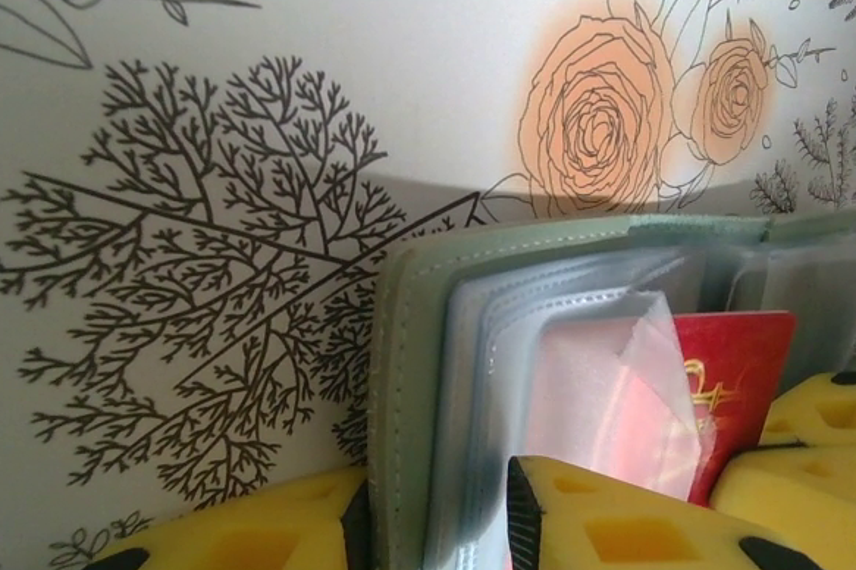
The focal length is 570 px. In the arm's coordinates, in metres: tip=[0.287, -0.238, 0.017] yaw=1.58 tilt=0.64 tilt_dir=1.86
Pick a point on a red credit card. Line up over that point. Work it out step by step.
Red credit card: at (734, 351)
Spot straight below the gripper: (441, 482)
Gap right in the picture ≈ 0.054 m
Gap up in the picture ≈ 0.015 m
Picture right, in the arm's axes = (cos(yaw), sin(yaw)) = (cos(1.58), sin(1.58)) = (-0.009, 1.000)
Picture up, in the arm's axes = (-sin(yaw), cos(yaw)) = (-1.000, -0.009)
Move = gap right * picture right + gap up * picture up = 0.054 * (-0.009, 1.000) + 0.015 * (-1.000, -0.009) = (-0.015, 0.054) m
Goal = tip + move = (0.287, -0.238) + (-0.015, 0.054) = (0.272, -0.184) m
Distance to move = sqrt((-0.015)^2 + 0.054^2) = 0.056 m
Lined up already (within 0.02 m)? 0.056 >= 0.02, so no
